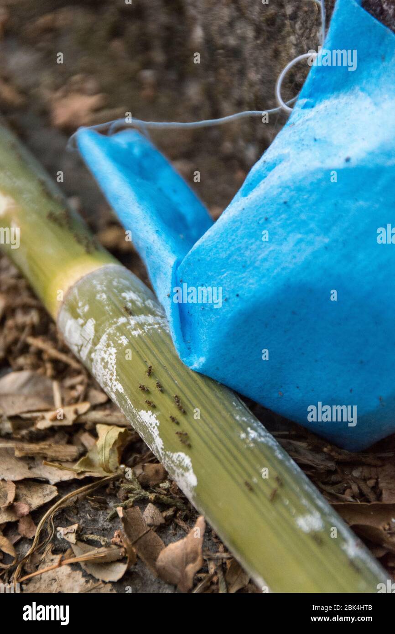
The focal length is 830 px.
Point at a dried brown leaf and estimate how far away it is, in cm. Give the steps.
Pixel: (63, 580)
Edges: (24, 583), (111, 586)
Apparent size = sqrt((111 - 24)^2 + (586 - 583)^2) = 87 px
Actual size: about 2.8 cm
Depth = focal length * actual size / apparent size = 830 * 2.8 / 87 = 26.7 cm
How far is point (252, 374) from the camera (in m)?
0.274
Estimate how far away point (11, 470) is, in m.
0.293
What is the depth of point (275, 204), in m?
0.260
